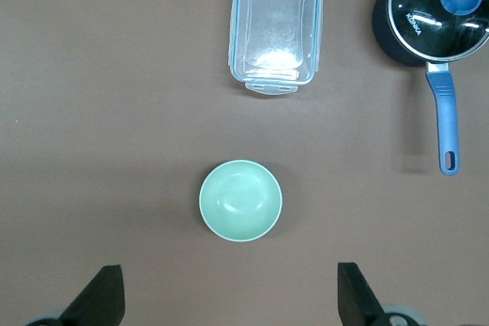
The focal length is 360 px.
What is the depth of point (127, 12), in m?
0.619
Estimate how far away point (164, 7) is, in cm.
62.0
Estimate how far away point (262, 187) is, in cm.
63.0
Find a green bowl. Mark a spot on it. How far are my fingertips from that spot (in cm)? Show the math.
Where the fingertips would meet: at (230, 270), depth ≈ 16.4 cm
Green bowl: at (240, 193), depth ≈ 63.2 cm
Forward = object depth - fingertip depth = 63.2 - 16.4 = 46.8 cm
Right of the fingertips ≈ -1.4 cm
Down from the fingertips ≈ 3.6 cm
Distance = √(forward² + right² + down²) = √(46.8² + (-1.4)² + 3.6²) = 47.0 cm
